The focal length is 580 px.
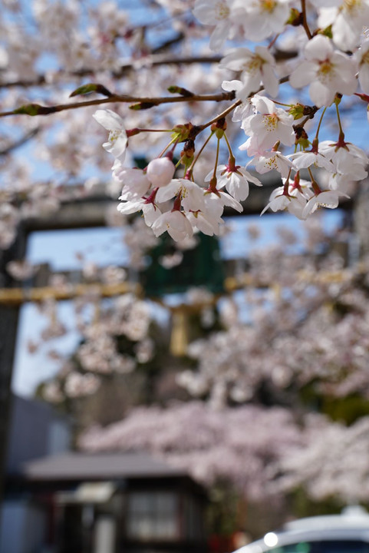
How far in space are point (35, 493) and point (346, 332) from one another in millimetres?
9475

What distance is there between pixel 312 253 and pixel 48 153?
3362 millimetres

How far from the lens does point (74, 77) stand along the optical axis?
3.20 metres

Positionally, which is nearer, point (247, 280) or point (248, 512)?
point (247, 280)

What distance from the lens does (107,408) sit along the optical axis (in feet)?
58.0

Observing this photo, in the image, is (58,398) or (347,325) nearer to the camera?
(347,325)

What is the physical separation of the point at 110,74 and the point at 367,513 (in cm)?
922

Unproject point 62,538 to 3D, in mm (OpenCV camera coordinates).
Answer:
(-2835, 6089, 13500)

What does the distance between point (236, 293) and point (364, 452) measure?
4.82m

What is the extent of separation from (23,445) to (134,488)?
3986mm

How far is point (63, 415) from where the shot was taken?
17188mm

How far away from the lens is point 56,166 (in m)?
4.02

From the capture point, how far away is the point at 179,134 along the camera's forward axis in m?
0.84

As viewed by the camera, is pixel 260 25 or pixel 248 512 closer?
pixel 260 25

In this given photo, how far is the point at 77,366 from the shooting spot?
1756 cm

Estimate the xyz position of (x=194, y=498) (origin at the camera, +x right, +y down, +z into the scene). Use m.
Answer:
(0.21, 4.74, 12.39)

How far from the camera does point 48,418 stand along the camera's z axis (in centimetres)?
1591

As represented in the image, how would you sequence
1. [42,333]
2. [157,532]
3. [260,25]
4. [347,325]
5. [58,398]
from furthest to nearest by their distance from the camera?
1. [157,532]
2. [58,398]
3. [42,333]
4. [347,325]
5. [260,25]

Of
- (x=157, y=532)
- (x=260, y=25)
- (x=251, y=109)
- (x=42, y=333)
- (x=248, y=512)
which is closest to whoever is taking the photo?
(x=260, y=25)

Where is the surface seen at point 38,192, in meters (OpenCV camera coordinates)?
(-0.96, -0.55, 3.83)

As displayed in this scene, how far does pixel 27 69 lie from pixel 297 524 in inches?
221

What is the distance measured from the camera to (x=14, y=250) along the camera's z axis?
227 inches

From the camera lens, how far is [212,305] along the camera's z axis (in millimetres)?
6031
